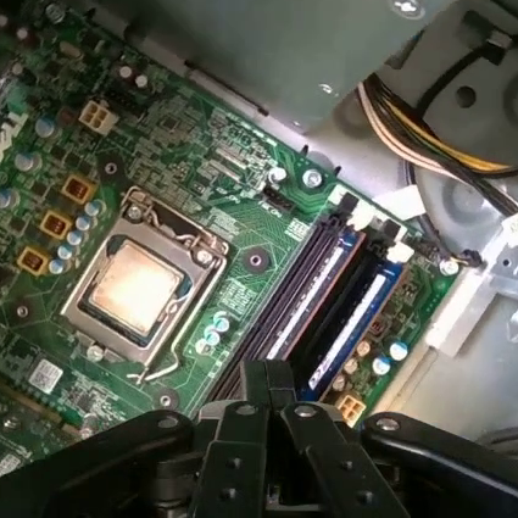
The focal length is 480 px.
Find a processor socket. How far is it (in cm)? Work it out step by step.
Location: (143, 289)
Endpoints: (105, 346), (184, 217)
Size in the image = sqrt((184 - 105)**2 + (346 - 217)**2) = 151 px
Physical size ~ 6.6 cm
Distance from the camera = focal length * physical size / size in the image = 480 * 6.6 / 151 = 21.0 cm
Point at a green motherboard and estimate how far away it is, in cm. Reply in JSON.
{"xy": [74, 151], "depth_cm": 21.0}
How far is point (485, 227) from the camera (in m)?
0.224
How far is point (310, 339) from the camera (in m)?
0.200
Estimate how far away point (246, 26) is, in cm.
13.5
